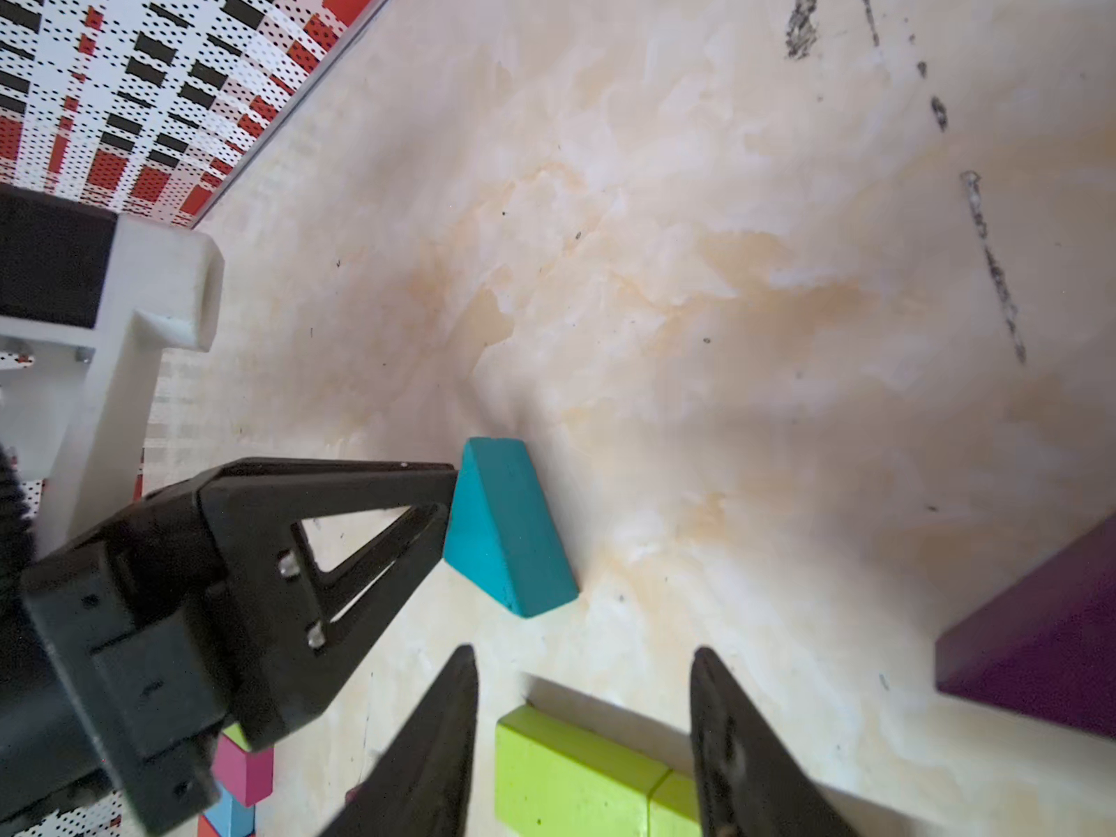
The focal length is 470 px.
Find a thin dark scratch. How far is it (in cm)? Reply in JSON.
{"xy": [971, 178], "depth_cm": 10.6}
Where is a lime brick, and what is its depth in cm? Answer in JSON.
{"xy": [576, 786], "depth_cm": 14.0}
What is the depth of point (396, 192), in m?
0.26
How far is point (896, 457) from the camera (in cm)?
11.1
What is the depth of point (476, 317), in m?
0.21
